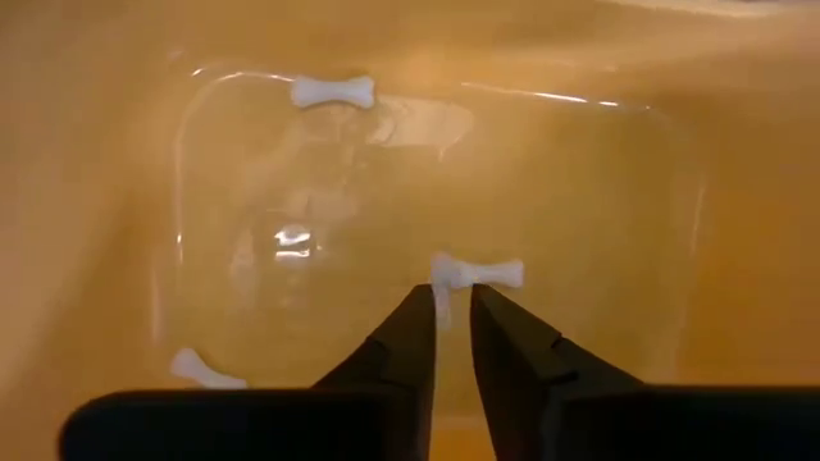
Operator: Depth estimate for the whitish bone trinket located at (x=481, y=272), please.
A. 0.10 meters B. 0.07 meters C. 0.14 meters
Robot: C
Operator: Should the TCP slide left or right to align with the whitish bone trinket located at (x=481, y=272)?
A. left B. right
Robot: B
